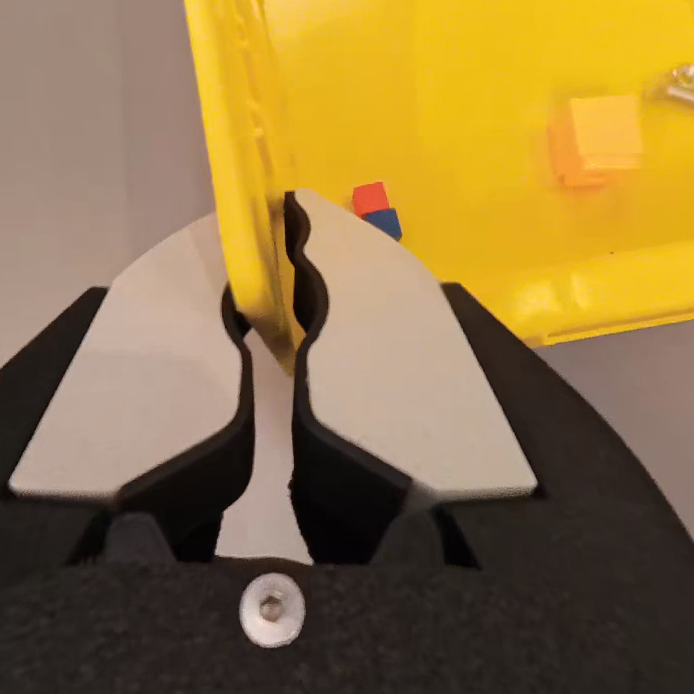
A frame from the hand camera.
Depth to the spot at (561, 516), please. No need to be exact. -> 3 inches.
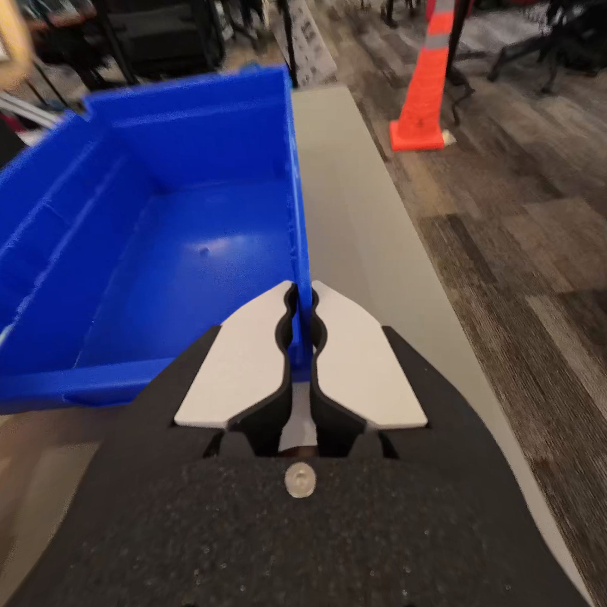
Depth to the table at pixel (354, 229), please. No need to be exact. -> 10 inches.
